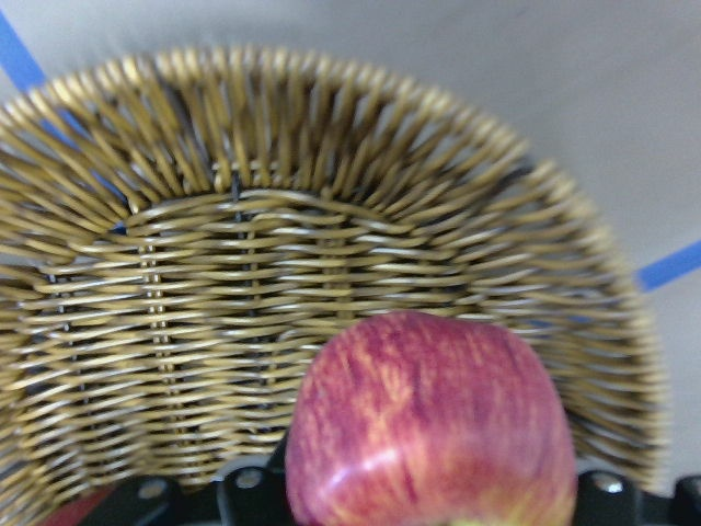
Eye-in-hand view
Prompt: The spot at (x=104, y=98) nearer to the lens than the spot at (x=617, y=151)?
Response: Yes.

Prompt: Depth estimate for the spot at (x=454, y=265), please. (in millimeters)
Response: 181 millimetres.

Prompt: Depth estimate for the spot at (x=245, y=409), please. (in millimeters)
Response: 198 millimetres.

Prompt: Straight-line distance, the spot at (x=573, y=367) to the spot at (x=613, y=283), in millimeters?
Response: 43 millimetres.

